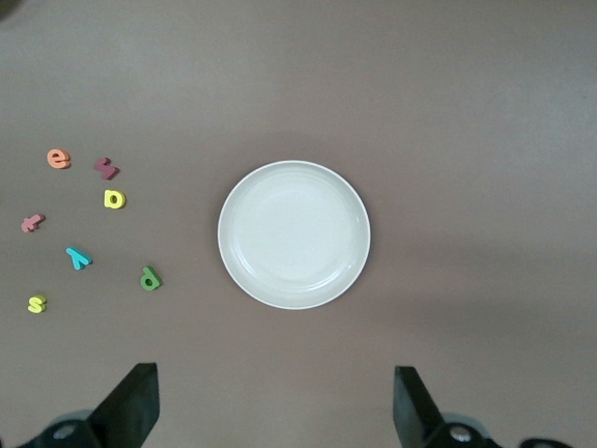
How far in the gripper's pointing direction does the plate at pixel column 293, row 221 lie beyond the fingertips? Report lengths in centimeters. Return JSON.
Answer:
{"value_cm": 38.0}
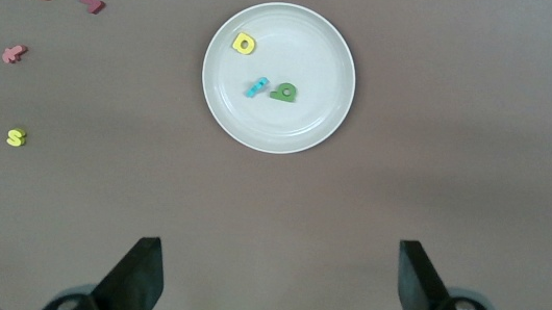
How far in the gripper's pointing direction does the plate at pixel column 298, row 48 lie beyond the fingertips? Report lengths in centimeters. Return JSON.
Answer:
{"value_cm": 38.1}
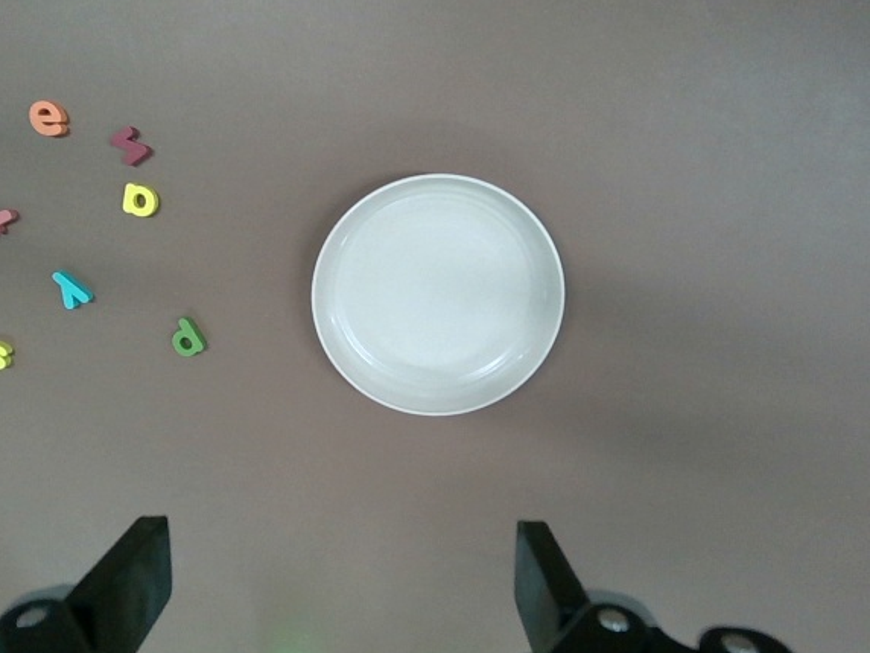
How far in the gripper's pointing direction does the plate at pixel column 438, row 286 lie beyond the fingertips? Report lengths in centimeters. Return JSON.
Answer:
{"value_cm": 32.4}
